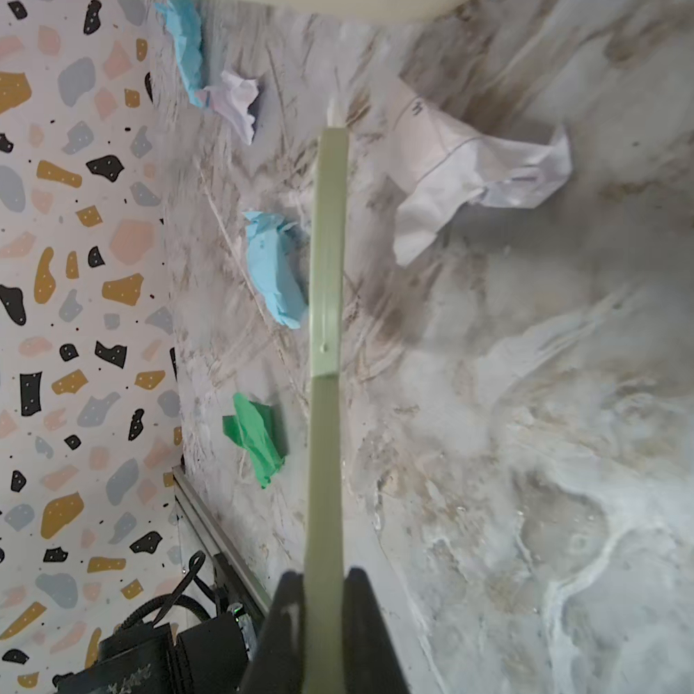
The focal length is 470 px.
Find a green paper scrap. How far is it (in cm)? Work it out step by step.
Location: (247, 428)
Endpoints: (233, 400), (280, 468)
Size in the image = sqrt((280 - 233)^2 + (468 - 400)^2) = 83 px
Physical size: about 5.8 cm
Distance from the camera = focal length * physical size / size in the image = 470 * 5.8 / 83 = 32.8 cm
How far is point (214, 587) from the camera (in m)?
0.502
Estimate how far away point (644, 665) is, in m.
0.135
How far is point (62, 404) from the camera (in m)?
0.623
